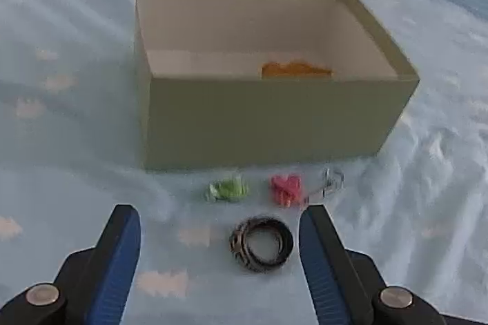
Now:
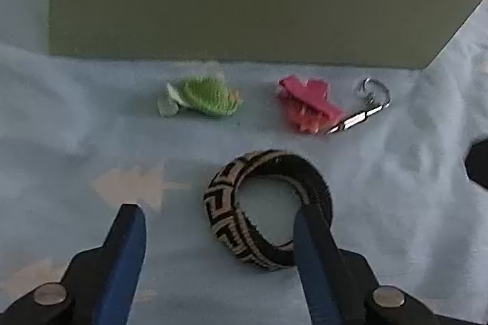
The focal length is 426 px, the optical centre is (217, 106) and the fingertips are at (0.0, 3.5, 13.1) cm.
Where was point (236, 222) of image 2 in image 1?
[244, 252]
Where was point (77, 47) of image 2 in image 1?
[161, 167]
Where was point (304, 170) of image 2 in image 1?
[280, 226]
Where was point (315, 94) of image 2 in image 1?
[291, 184]
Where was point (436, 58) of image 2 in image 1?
[382, 148]
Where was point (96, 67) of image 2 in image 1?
[170, 176]
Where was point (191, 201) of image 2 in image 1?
[223, 243]
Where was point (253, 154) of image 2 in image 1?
[253, 219]
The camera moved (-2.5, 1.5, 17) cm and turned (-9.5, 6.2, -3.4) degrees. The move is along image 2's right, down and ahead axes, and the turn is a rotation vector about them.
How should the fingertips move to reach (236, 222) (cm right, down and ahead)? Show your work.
Same point in image 1: (244, 252)
Lens distortion: too large to triangulate
Estimated depth ≈ 14.1 cm
Right of the camera = (x − centre x) × depth / focal length = (236 − 217) × 14.1 / 426 = 0.6 cm
Down from the camera = (y − centre y) × depth / focal length = (222 − 106) × 14.1 / 426 = 3.8 cm
From the fingertips = (right, down, depth) − fingertips = (0.6, 3.8, 14.1) − (0.0, 3.5, 13.1) = (0.6, 0.3, 1.0) cm
Between the fingers? maybe
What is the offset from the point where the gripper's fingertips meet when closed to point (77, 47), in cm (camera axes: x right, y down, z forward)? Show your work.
Same point in image 1: (161, 167)
Lens distortion: too large to triangulate
Estimated depth ≈ 18.0 cm
Right of the camera ≈ -6.2 cm
Down from the camera ≈ -2.6 cm
From the fingertips = (right, down, depth) − fingertips = (-6.2, -2.6, 18.0) − (0.0, 3.5, 13.1) = (-6.2, -6.1, 4.9) cm
Between the fingers? no
